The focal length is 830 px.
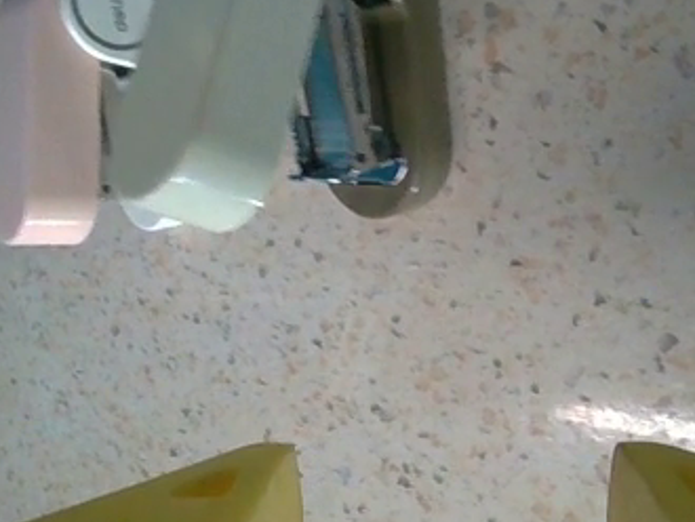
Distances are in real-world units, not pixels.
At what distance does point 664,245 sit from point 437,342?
0.053 metres

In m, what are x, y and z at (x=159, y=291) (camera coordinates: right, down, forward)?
(-0.050, 0.008, 0.231)

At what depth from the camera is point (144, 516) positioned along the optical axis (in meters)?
0.077

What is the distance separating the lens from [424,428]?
6.57 inches

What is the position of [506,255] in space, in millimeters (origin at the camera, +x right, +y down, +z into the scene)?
(28, -1, 142)

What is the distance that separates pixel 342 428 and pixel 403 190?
0.219ft

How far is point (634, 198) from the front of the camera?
0.121 metres

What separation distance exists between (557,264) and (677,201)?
2.4 centimetres

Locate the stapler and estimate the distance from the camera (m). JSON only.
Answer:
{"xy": [236, 24], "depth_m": 0.114}

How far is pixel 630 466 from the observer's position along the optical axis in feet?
0.274

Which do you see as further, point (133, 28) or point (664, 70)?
point (133, 28)

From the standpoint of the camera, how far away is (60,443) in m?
0.304

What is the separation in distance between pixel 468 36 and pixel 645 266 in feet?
0.158

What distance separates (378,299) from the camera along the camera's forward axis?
0.551ft

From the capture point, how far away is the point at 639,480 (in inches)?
3.13

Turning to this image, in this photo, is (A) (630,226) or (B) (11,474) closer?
(A) (630,226)

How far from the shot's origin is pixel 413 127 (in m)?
0.137

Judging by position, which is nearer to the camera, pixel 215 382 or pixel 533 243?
pixel 533 243
